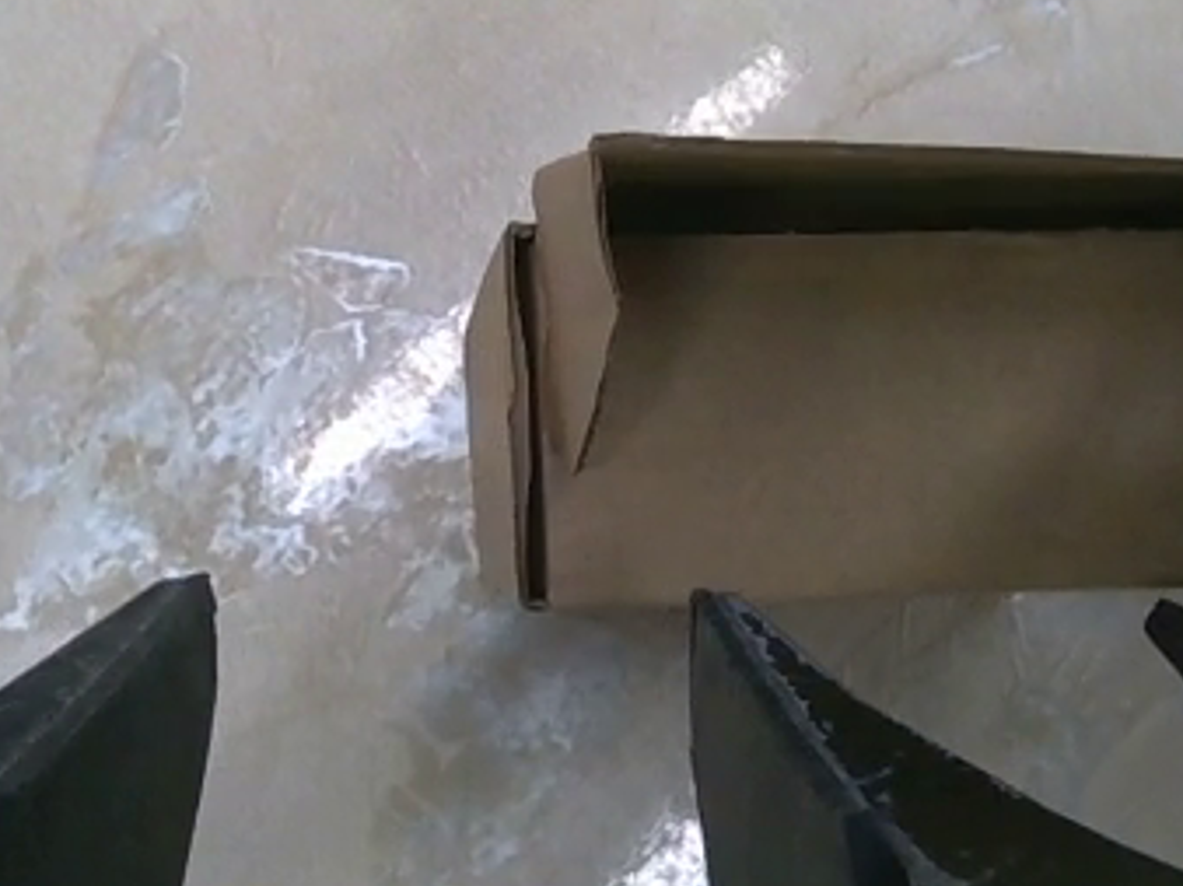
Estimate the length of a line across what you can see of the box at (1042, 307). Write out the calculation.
True span ≈ 5.7 cm
Edge pixels: (1042, 155), (1042, 586)
Span in the image = 586 - 155 = 431 px
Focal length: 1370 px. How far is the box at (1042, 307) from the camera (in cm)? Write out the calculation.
Depth = focal length · true span / span in the image = 1370 · 5.7 / 431 = 18.1 cm
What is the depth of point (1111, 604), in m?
0.270
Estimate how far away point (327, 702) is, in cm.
25.7
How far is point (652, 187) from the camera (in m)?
0.168
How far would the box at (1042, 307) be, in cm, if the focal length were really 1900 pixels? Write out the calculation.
Depth = focal length · true span / span in the image = 1900 · 5.7 / 431 = 25.1 cm
